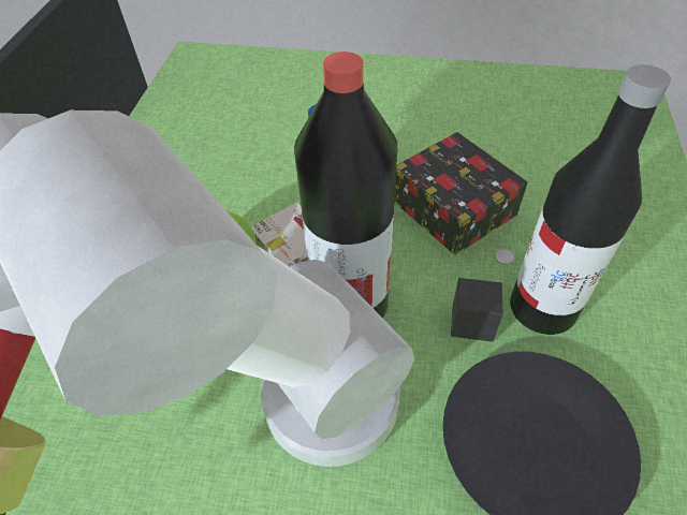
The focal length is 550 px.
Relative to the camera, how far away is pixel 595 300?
0.639m

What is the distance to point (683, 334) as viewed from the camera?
60.8 cm

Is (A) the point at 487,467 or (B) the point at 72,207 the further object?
(A) the point at 487,467

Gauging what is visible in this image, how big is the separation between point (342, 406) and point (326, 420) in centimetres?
1.7

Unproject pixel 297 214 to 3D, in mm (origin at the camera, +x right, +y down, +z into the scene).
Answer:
(-58, -55, 701)

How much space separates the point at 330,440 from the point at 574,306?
0.285 meters

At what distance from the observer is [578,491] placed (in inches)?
19.81

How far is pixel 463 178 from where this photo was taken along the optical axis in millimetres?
685

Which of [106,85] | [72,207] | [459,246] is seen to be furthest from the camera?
[106,85]

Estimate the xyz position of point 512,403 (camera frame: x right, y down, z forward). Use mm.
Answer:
(171, 149, 559)

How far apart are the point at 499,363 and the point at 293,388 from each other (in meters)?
0.242

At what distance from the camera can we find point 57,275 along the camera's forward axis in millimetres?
219

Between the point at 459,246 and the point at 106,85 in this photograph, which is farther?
the point at 106,85

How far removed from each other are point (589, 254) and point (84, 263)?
0.434 meters

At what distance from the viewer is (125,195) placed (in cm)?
23.4

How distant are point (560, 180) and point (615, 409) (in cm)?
23.4

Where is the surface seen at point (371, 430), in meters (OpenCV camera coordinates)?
(0.027, 0.162, 0.514)

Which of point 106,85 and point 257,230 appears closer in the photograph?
point 257,230

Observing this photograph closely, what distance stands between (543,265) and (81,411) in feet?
1.619

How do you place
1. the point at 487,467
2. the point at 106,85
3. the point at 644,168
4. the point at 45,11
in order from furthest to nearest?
the point at 106,85 → the point at 45,11 → the point at 644,168 → the point at 487,467

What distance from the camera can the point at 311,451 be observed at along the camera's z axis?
505 millimetres

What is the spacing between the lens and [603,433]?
1.743ft

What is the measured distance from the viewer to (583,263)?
1.683ft
